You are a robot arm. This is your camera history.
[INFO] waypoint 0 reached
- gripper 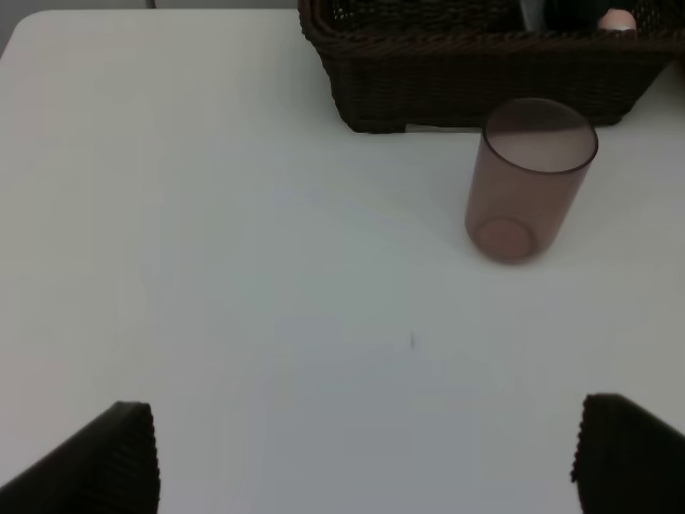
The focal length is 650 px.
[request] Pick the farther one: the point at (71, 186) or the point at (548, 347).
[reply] point at (71, 186)
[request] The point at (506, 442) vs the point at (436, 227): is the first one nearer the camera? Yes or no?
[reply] Yes
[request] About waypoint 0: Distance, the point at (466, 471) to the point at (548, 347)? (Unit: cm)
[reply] 10
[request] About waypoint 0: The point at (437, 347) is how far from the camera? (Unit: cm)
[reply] 40
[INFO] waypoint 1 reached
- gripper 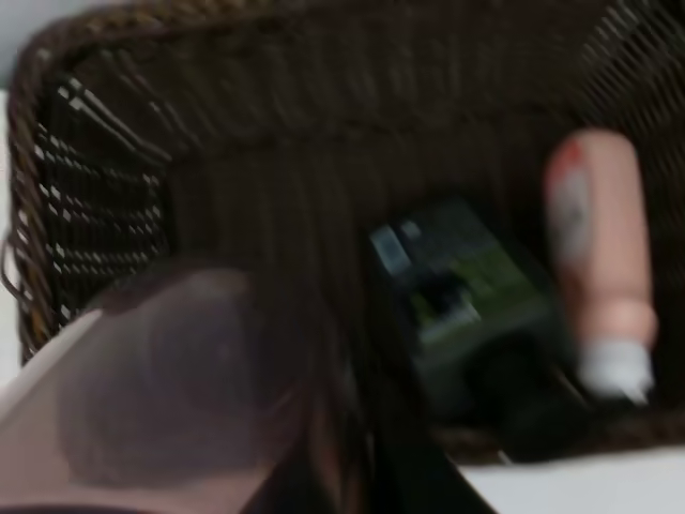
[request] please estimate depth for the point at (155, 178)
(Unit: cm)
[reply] 36
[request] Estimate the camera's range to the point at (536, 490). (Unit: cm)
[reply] 31
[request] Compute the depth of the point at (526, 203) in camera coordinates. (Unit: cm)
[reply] 34
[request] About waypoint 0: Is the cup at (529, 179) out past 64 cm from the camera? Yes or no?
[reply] No
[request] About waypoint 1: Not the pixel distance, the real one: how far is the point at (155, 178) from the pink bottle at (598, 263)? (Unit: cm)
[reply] 23
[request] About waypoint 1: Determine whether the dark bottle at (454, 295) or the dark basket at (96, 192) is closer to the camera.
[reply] dark bottle
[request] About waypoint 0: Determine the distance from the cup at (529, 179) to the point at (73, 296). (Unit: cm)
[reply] 29
